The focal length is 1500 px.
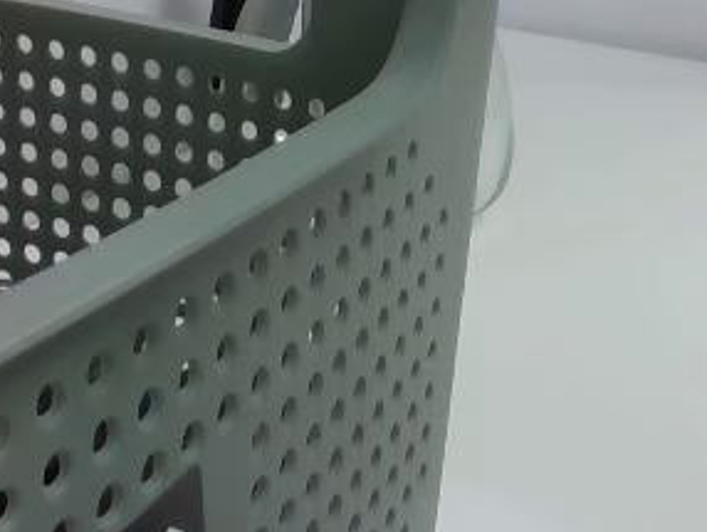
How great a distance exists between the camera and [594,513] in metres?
0.423

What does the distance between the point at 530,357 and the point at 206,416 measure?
300mm

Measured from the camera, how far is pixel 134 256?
188 millimetres

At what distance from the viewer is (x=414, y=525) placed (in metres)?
0.334

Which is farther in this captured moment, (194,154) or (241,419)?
(194,154)

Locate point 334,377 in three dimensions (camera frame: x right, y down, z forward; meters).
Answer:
(-0.003, 0.020, 0.266)

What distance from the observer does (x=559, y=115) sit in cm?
76.1

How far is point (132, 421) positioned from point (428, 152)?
10.6cm

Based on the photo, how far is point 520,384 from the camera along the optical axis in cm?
49.3

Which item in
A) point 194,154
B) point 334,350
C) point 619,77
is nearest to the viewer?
point 334,350

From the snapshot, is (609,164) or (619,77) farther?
(619,77)

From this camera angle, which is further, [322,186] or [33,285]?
[322,186]

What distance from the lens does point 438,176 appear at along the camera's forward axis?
0.982 ft

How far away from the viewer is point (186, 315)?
21.5cm

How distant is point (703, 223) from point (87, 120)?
0.315m

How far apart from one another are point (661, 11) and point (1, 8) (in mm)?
548

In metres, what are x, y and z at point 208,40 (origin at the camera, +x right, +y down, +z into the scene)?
(-0.037, -0.057, 0.386)

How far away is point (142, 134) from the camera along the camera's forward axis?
0.401 meters

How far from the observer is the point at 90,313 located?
178 millimetres

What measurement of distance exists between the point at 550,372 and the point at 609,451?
53 millimetres

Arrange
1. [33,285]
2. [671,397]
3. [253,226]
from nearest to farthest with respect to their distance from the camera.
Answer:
[33,285]
[253,226]
[671,397]

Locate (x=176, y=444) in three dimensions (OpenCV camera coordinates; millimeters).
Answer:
(-26, 26, 218)

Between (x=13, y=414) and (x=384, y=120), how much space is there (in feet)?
0.297
